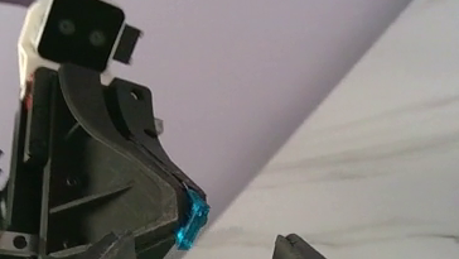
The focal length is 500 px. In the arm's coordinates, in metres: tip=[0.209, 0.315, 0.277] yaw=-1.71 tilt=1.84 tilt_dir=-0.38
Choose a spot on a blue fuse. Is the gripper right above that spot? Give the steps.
Blue fuse: pixel (194, 221)
Where the gripper would land: below the image
Offset right in the image ≈ -0.003 m
Offset up in the image ≈ 0.019 m
Image right, in the arm's axes = (cos(yaw), sin(yaw)) = (cos(-1.71), sin(-1.71)) = (-0.139, -0.990)
Image up, in the arm's axes = (-sin(yaw), cos(yaw)) = (0.990, -0.139)
Move = offset right · image right + offset up · image up = -0.003 · (-0.139, -0.990) + 0.019 · (0.990, -0.139) = (0.019, 0.000) m
New position = tip + move = (0.209, 0.315) + (0.019, 0.000) = (0.228, 0.315) m
Distance to move = √(0.019² + 0.000²) = 0.019 m
Lined up (within 0.02 m)? 0.019 < 0.02, so yes
